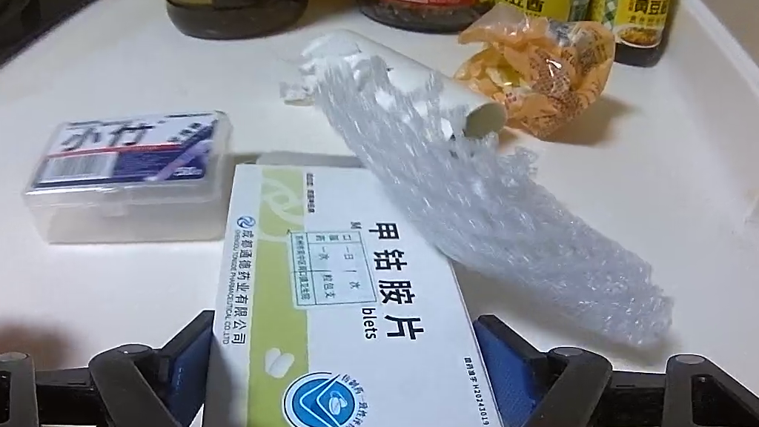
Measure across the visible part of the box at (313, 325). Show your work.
True size ≈ 6.1 cm
Edge pixels: (214, 324), (472, 328)
Size in the image = √((472 - 214)² + (328 - 324)²) = 258 px
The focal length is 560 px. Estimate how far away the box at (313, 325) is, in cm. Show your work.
Distance from the camera = focal length · true size / size in the image = 560 · 6.1 / 258 = 13.2 cm
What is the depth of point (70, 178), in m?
0.20
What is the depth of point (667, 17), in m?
0.36
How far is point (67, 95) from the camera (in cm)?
31.4
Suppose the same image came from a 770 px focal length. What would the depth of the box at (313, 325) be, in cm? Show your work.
Distance from the camera = focal length · true size / size in the image = 770 · 6.1 / 258 = 18.2 cm
